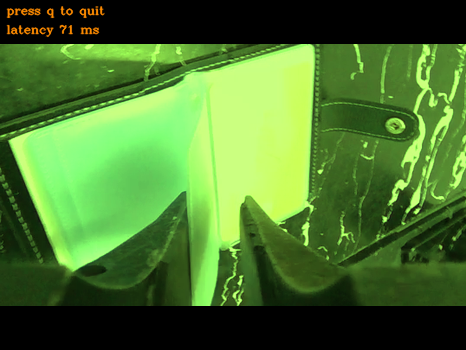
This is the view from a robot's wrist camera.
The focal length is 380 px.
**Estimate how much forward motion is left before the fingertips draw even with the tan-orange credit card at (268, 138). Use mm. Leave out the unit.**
42

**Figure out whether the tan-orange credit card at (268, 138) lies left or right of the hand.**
right

